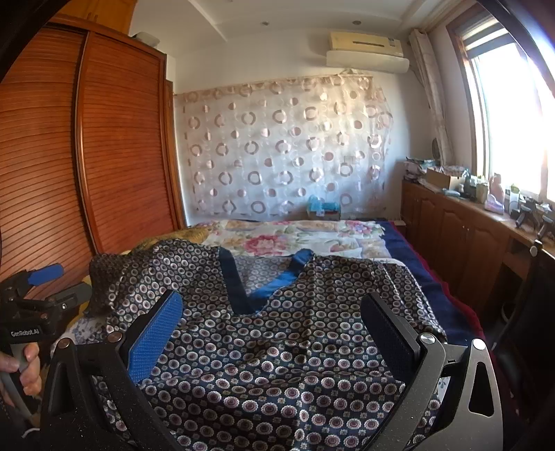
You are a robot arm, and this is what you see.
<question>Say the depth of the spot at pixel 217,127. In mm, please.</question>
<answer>2027 mm or so.</answer>
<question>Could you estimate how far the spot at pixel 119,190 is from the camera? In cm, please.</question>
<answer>It's roughly 89.9 cm from the lens.</answer>
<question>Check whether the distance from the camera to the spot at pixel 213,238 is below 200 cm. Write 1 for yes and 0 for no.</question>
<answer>1</answer>
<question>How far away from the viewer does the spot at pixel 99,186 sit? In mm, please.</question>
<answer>Roughly 760 mm from the viewpoint.</answer>
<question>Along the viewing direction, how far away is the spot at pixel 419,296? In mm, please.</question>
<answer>309 mm from the camera.</answer>
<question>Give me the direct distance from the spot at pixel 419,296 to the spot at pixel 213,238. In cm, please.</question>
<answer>I'd say 124.7 cm.</answer>
